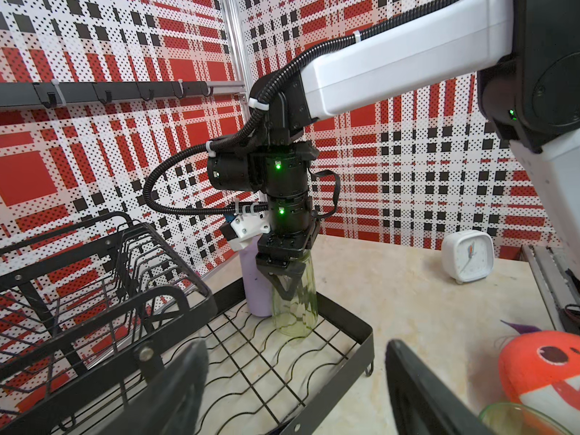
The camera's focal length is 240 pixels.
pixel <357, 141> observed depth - 0.68m
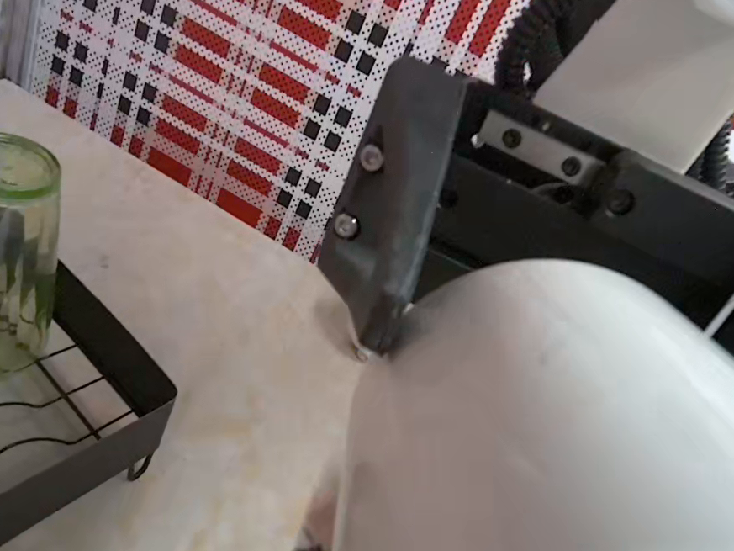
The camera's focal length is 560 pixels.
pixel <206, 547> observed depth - 0.39m
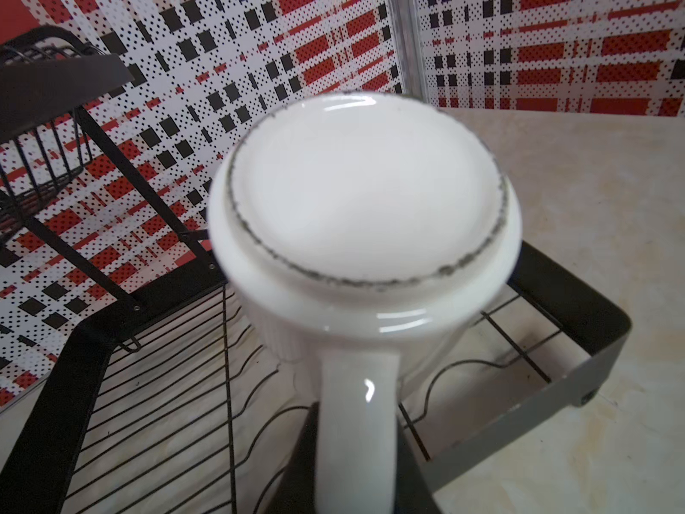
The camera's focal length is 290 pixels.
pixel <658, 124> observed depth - 0.33m
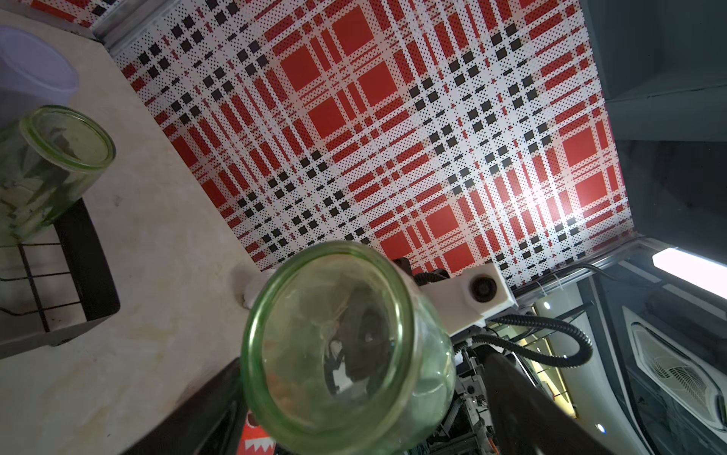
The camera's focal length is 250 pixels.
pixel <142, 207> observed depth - 0.45m
